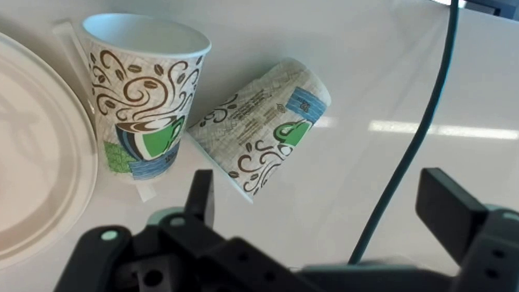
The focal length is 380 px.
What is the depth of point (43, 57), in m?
0.297
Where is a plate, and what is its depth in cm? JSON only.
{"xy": [31, 83], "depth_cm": 29.3}
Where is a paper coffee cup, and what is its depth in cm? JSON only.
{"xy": [146, 100], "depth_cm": 25.2}
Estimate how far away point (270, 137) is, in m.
0.303
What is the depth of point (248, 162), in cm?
29.8
